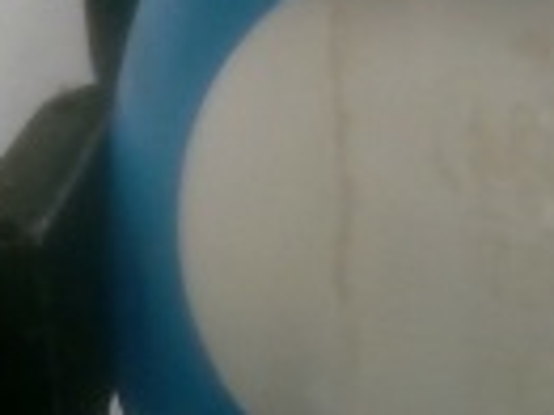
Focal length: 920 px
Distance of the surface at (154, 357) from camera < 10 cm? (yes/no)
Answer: yes
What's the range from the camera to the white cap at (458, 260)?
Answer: 5.1 cm
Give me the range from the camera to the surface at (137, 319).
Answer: 8.1 cm
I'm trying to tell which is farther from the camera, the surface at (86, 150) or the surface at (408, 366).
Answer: the surface at (86, 150)
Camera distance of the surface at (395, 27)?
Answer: 5.2 cm
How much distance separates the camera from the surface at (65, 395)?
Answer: 7.8 cm
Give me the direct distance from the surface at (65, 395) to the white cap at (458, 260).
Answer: 4.0 cm
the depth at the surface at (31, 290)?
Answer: 7.2 cm
